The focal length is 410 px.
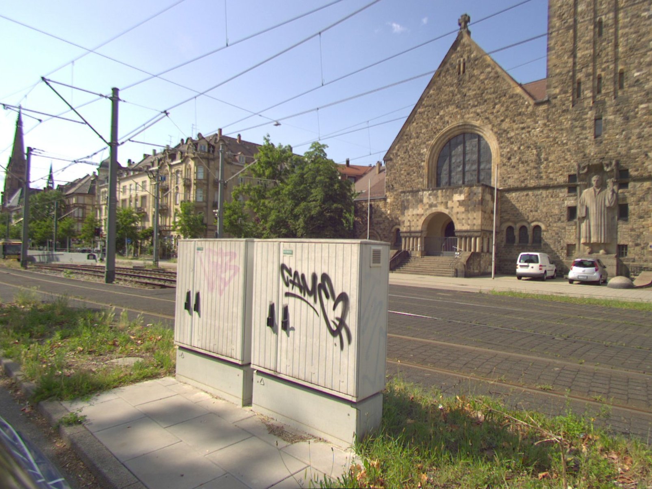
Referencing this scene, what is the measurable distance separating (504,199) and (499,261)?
4.86 m

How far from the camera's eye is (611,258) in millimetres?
26494

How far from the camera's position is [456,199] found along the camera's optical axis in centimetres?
3137

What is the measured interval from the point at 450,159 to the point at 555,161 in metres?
9.18

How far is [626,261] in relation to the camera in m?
26.4

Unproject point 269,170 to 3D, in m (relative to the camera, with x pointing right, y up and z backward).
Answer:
(-5.76, 7.46, -42.38)

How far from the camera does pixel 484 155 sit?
3427cm

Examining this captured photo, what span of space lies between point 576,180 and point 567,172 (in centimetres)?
244

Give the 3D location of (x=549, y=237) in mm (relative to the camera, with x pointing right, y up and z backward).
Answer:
(16821, 495, -29807)

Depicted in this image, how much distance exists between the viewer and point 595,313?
969cm

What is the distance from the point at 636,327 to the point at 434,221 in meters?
28.5

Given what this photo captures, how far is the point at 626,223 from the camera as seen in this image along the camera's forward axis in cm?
2649

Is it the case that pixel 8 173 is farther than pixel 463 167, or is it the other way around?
pixel 463 167

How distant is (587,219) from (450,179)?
1204 cm

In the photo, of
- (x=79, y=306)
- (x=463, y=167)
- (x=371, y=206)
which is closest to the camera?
(x=79, y=306)

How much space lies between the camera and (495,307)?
10780 mm

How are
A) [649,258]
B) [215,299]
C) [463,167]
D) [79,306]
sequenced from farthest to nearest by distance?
[463,167], [649,258], [215,299], [79,306]

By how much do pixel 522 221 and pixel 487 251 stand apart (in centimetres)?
355

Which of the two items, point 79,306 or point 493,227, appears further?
point 493,227

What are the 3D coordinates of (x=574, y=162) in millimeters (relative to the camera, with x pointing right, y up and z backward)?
(18102, 5761, -28693)

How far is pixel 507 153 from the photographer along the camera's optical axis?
3222cm

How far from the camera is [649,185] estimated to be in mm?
25611

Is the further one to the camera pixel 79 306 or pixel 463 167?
pixel 463 167
